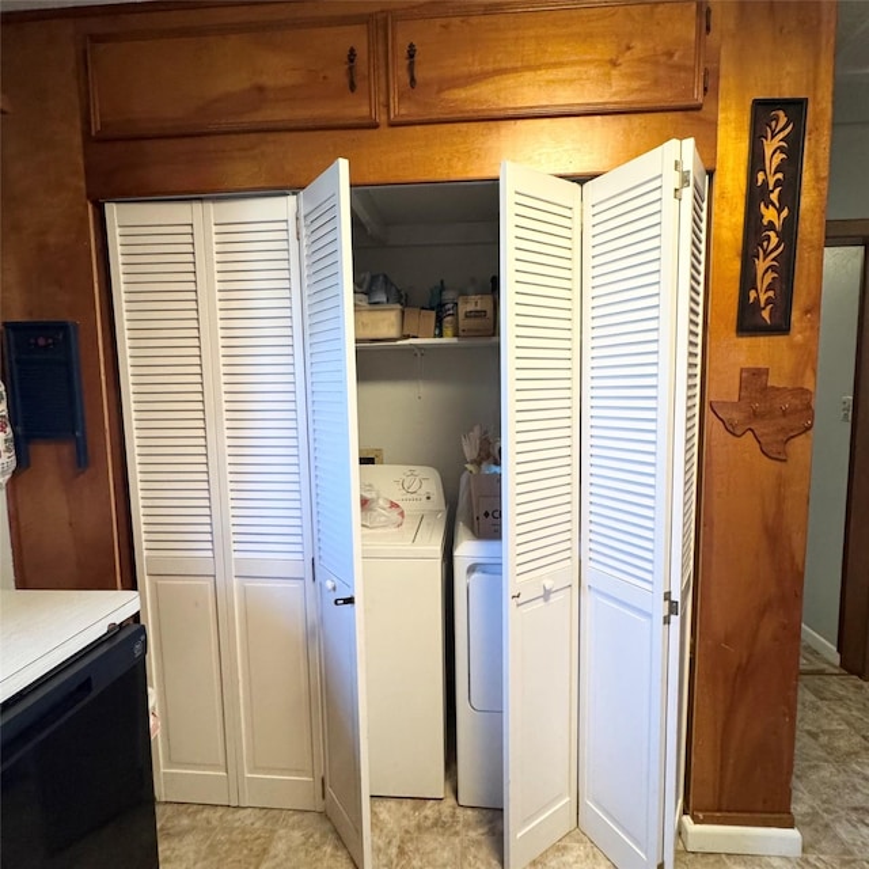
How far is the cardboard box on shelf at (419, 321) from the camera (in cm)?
208.8
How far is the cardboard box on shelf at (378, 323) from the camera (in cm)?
200.8
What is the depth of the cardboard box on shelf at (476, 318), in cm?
198.9
